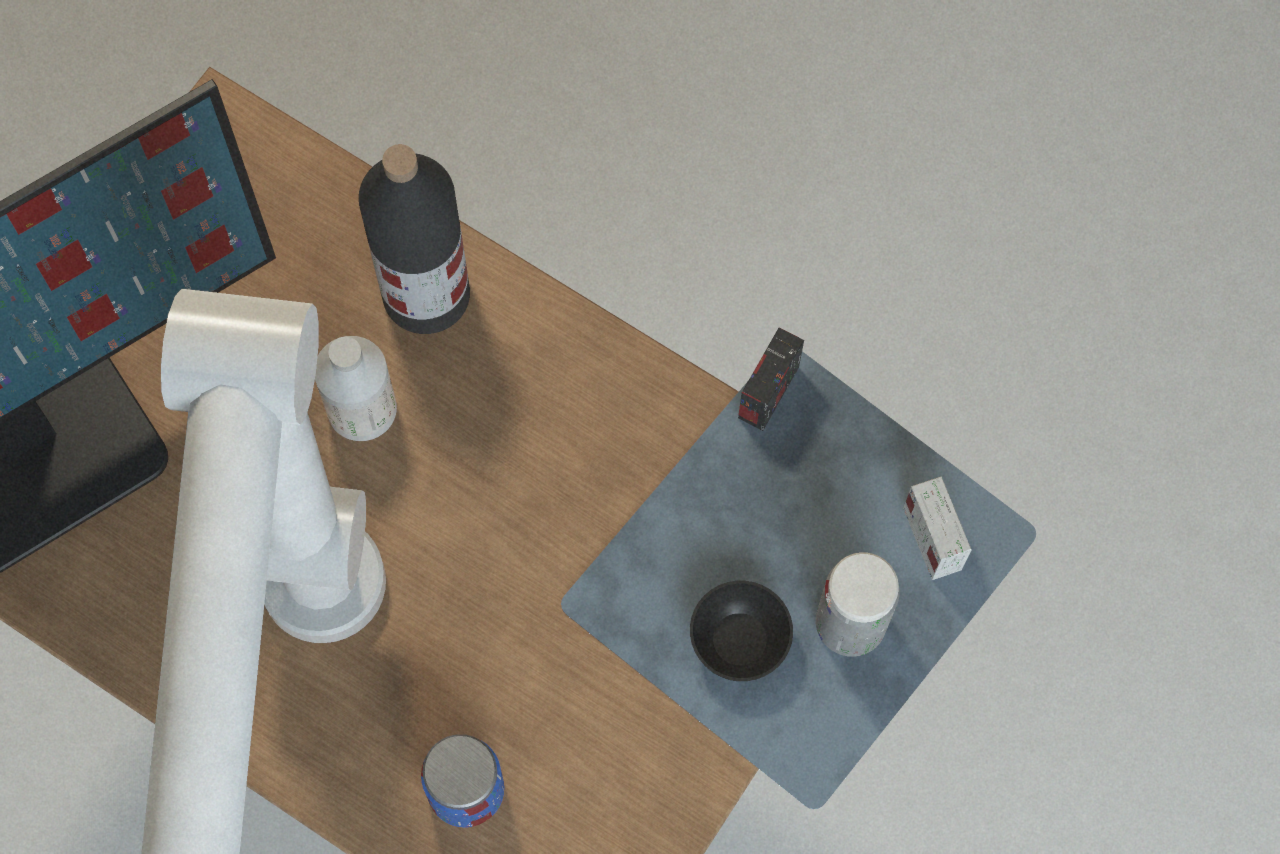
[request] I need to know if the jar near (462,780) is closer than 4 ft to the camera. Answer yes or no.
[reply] No
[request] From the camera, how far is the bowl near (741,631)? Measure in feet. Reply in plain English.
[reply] It's roughly 7.6 ft from the lens.
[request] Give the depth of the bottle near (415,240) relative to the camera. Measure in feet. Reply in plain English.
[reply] About 7.2 ft.
